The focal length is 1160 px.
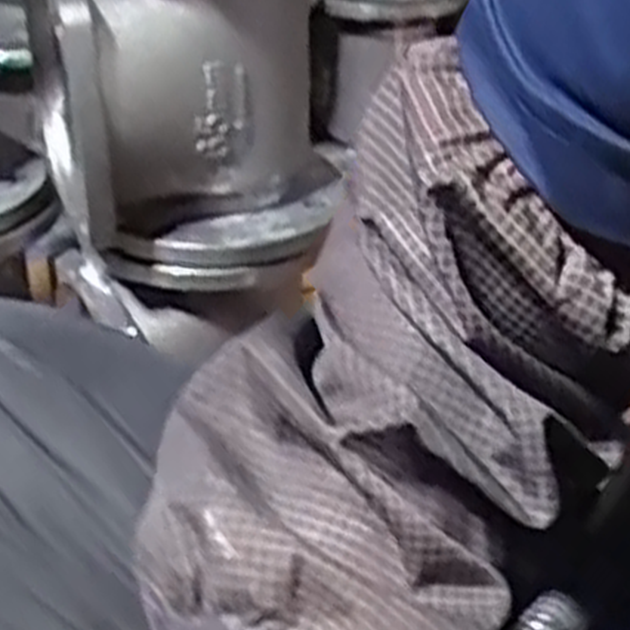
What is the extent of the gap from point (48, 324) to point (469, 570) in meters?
0.186

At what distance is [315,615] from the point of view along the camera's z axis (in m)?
0.277

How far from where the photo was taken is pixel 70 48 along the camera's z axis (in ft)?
2.058

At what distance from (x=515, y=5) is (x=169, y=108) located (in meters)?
0.427

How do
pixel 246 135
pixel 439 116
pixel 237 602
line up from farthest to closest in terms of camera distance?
pixel 246 135, pixel 439 116, pixel 237 602

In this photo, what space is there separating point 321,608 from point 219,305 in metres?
0.522

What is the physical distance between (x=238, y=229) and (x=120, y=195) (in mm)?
80

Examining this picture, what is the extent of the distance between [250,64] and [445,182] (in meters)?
0.402

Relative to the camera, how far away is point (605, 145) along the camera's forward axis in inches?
10.71

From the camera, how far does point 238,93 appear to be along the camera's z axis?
68.5 cm

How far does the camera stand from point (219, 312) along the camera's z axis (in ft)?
2.593

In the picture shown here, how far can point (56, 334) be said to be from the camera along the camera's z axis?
1.340ft

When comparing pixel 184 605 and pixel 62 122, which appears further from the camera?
pixel 62 122

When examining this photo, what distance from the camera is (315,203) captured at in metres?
0.761

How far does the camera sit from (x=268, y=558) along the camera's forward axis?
27.5 centimetres

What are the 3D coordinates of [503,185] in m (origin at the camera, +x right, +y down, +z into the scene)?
(0.047, -0.032, 0.296)

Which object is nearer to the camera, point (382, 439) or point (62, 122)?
point (382, 439)

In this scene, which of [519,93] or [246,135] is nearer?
[519,93]

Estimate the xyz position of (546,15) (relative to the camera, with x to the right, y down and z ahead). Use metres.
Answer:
(0.053, -0.068, 0.274)

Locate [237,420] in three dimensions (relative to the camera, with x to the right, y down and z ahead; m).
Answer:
(-0.021, 0.029, 0.317)

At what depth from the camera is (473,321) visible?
30.4 cm

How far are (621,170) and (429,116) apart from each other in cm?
5.8

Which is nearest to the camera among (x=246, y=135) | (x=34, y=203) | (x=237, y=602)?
(x=237, y=602)
